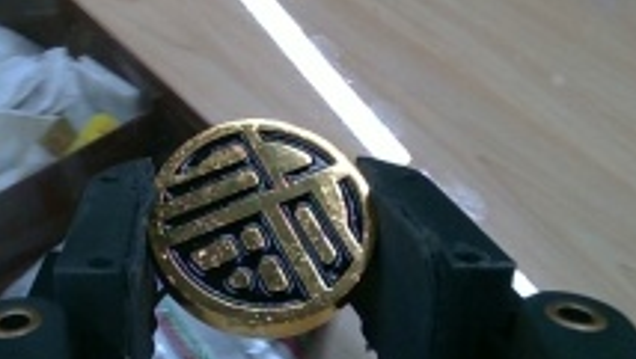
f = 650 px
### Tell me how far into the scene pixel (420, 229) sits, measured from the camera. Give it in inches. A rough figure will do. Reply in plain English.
The distance from the camera to pixel (420, 229) is 3in.

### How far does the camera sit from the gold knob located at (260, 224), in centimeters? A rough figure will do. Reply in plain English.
Measured from the camera, the gold knob located at (260, 224) is 9cm away.

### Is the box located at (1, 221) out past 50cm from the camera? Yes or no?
no

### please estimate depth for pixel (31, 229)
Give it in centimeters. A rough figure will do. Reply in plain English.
Along the camera's viewing axis, pixel (31, 229) is 25cm out.

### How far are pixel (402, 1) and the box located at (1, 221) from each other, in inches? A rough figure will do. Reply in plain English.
A straight line from pixel (402, 1) to the box located at (1, 221) would be 11in long.

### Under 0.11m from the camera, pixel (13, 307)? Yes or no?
yes

